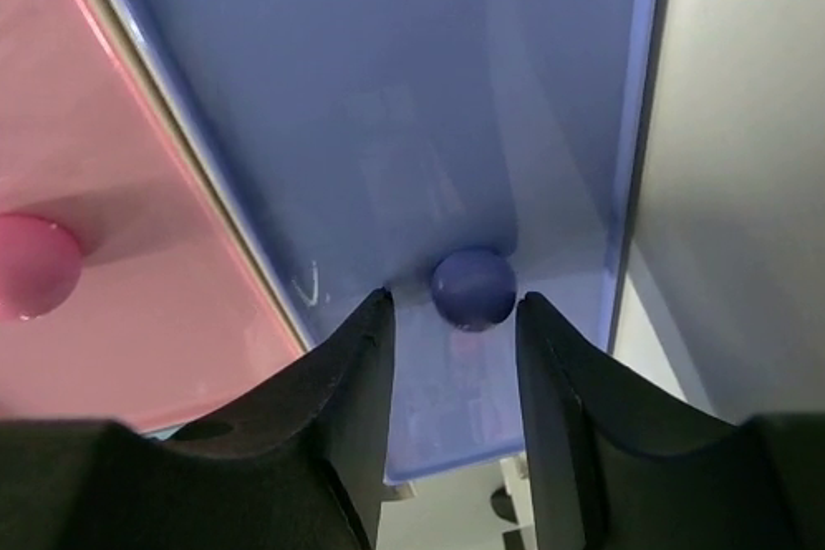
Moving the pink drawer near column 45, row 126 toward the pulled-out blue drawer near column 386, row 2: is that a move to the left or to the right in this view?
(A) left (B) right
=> (B) right
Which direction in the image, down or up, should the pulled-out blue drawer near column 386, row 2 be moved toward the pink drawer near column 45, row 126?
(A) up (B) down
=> (B) down
